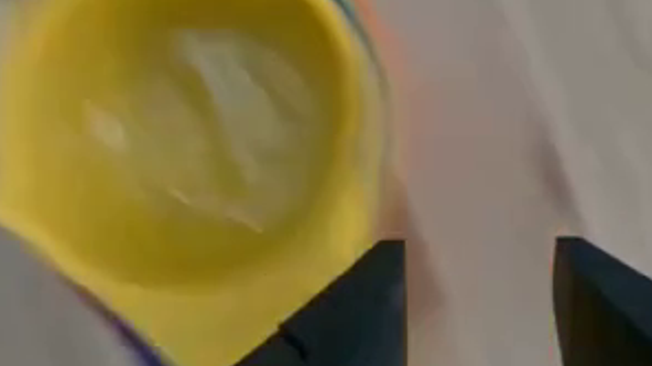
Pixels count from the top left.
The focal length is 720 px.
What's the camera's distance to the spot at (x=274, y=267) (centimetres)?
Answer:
~14.1 centimetres.
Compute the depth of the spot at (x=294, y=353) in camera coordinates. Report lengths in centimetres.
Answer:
~7.1 centimetres.
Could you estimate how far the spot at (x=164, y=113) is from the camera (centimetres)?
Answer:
~15.9 centimetres.
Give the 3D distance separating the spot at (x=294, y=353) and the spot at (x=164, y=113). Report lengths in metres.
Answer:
~0.099 metres.
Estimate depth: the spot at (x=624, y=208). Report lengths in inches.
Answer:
~7.6 inches.
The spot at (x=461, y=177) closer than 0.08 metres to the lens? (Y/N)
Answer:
N.
